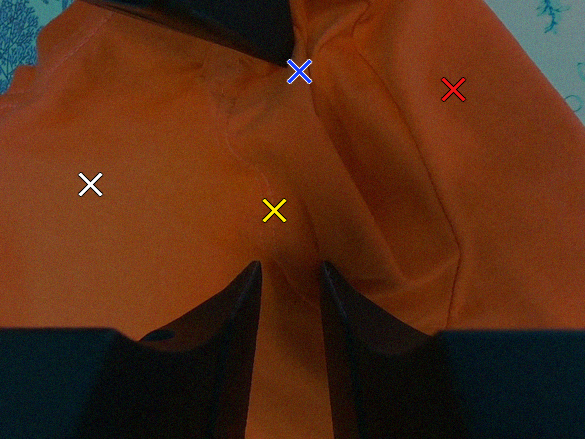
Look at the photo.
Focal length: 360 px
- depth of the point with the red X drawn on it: 137mm
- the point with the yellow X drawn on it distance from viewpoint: 158mm
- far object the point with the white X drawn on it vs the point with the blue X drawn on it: the point with the white X drawn on it
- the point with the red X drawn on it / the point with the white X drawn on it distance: 180mm
